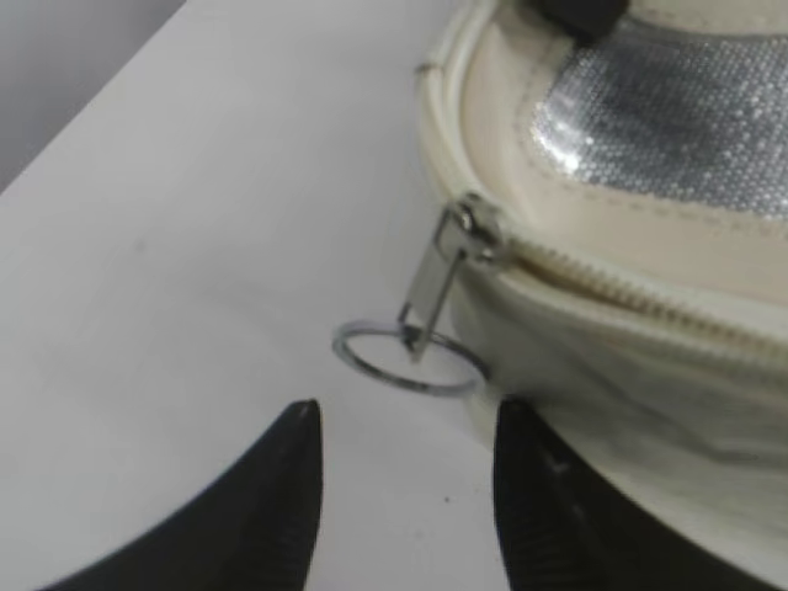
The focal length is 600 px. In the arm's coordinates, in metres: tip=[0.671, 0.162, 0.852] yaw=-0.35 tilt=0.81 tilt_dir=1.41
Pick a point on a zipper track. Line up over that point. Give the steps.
Zipper track: at (616, 289)
Spot straight below the gripper: (458, 496)
Gap right in the picture ≈ 0.037 m
Gap up in the picture ≈ 0.016 m
Picture right, in the arm's axes = (cos(yaw), sin(yaw)) = (cos(-0.35), sin(-0.35)) = (0.939, -0.343)
Picture up, in the arm's axes = (-sin(yaw), cos(yaw)) = (0.343, 0.939)
Move = gap right × picture right + gap up × picture up = 0.037 × (0.939, -0.343) + 0.016 × (0.343, 0.939) = (0.040, 0.002) m
Target = tip + move = (0.671, 0.162) + (0.040, 0.002) = (0.711, 0.164) m
Length of the move = √(0.040² + 0.002²) = 0.040 m
Lined up before moving (within 0.02 m)? 0.040 ≥ 0.02, so no
